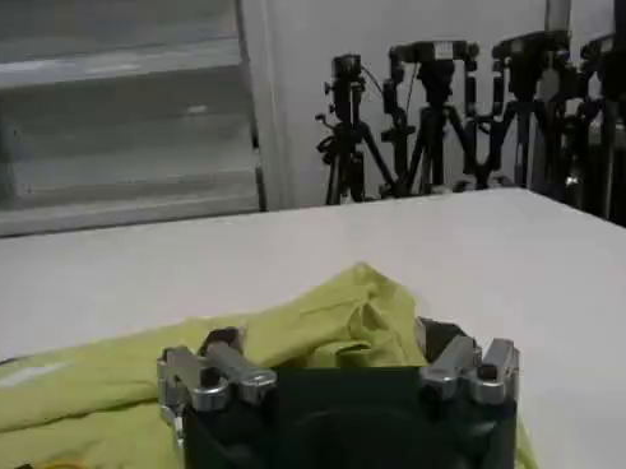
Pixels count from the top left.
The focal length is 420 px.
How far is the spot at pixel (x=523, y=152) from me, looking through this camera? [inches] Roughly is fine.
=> Approximately 48 inches.
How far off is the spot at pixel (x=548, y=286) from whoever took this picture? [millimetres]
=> Close to 360 millimetres.
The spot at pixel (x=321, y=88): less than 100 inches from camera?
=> yep
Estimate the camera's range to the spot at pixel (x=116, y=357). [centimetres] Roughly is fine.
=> Maybe 31 centimetres.
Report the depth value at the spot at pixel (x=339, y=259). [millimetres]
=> It's roughly 470 millimetres from the lens.
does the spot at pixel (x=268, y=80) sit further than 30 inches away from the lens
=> yep
